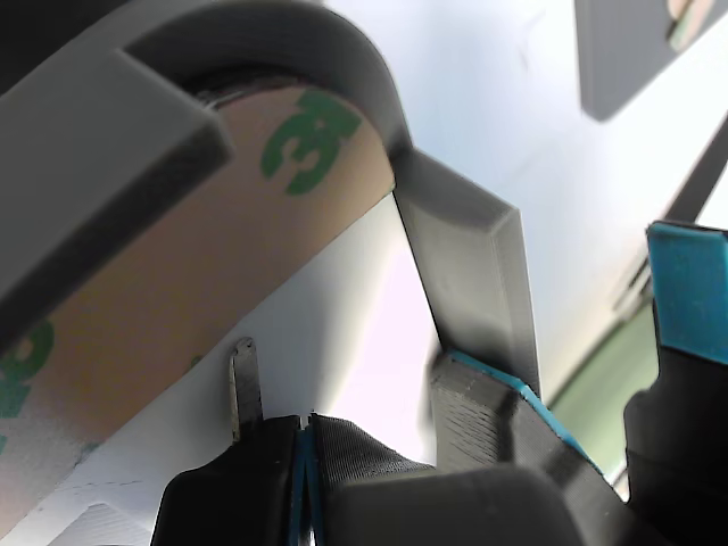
<question>The spot at pixel 289,123 vs the spot at pixel 479,163, which is nearer the lens?
A. the spot at pixel 289,123
B. the spot at pixel 479,163</question>
<answer>A</answer>
<question>Depth estimate for the spot at pixel 589,195, please.
A. 37.1 centimetres
B. 56.1 centimetres</question>
<answer>A</answer>
<question>What's the distance to the spot at pixel 201,26 from the camera position?
A. 3.1 centimetres
B. 13.5 centimetres
C. 5.0 centimetres
D. 8.3 centimetres</question>
<answer>D</answer>
<question>In terms of distance from the camera, does the spot at pixel 117,237 exceed the spot at pixel 509,75?
A. Yes
B. No</question>
<answer>B</answer>
